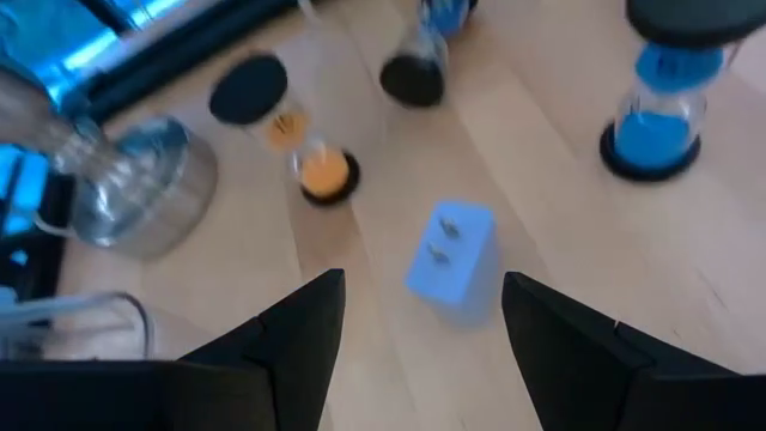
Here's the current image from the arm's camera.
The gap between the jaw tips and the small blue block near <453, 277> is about 5.9 centimetres.
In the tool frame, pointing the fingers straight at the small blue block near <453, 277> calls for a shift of 1.8 centimetres to the right and 2.4 centimetres down.
